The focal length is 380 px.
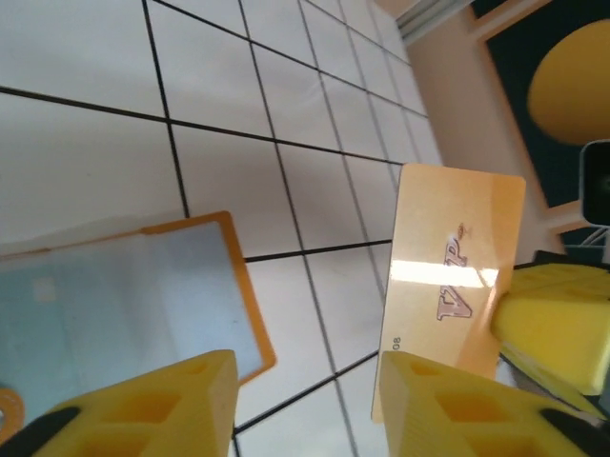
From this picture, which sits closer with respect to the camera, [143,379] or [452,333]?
[143,379]

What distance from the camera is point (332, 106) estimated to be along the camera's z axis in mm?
414

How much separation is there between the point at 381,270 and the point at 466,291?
25.9cm

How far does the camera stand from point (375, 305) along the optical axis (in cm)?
36.0

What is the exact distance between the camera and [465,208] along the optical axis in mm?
124

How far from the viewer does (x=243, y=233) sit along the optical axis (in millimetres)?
269

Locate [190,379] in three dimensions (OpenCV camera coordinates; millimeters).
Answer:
(-23, 30, 75)

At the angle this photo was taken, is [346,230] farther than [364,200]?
No

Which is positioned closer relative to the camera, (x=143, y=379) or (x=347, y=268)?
(x=143, y=379)

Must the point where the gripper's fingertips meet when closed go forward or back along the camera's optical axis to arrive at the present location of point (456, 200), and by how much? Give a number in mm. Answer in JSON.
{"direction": "forward", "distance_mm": 29}

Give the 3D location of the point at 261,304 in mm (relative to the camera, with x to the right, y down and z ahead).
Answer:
(-29, 51, 262)

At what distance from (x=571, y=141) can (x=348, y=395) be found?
0.534 m

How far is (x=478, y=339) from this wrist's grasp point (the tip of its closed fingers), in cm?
7.4

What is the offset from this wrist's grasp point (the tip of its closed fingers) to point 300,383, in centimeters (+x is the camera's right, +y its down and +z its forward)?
(-0.3, 7.4, 17.2)

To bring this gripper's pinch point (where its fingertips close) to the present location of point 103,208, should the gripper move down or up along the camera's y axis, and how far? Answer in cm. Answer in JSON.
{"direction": "up", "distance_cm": 4.6}

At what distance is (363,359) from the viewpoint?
32.4 centimetres

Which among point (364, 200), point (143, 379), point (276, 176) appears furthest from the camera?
point (364, 200)

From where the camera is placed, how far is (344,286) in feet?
1.099

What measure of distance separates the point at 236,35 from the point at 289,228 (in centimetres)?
17.9

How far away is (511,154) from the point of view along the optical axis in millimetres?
621

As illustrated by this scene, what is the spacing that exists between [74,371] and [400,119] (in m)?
0.503

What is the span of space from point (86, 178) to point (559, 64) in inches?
26.74

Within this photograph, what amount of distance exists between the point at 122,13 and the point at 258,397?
0.266 metres

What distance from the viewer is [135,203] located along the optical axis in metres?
0.216

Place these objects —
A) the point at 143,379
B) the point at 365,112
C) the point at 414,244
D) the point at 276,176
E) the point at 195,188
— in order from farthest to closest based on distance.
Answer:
1. the point at 365,112
2. the point at 276,176
3. the point at 195,188
4. the point at 414,244
5. the point at 143,379

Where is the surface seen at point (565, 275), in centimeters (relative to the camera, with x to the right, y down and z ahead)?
(11.0, 1.9, 15.6)

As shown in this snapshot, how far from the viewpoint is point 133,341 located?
193mm
